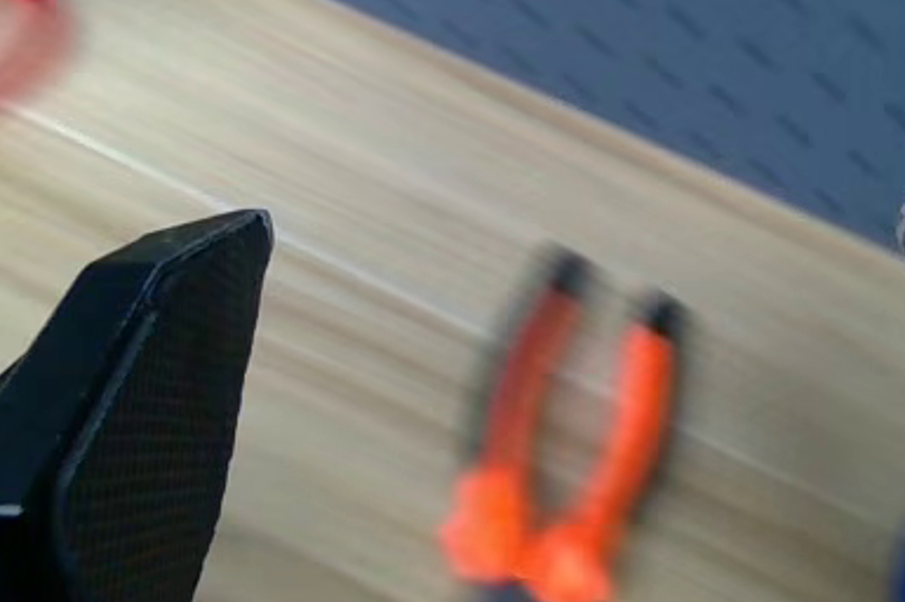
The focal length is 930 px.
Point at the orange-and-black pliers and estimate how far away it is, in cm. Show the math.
Position in the image: (546, 574)
Edges: (460, 484), (625, 539)
Apparent span = √((625 − 460)² + (539 − 484)²) = 174 px
Real span ≈ 4.8 cm
Distance = focal length × real span ÷ apparent span = 930 × 4.8 ÷ 174 = 25.7 cm
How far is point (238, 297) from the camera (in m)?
0.094
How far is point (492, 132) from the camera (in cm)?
32.3
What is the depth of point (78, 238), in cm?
27.5
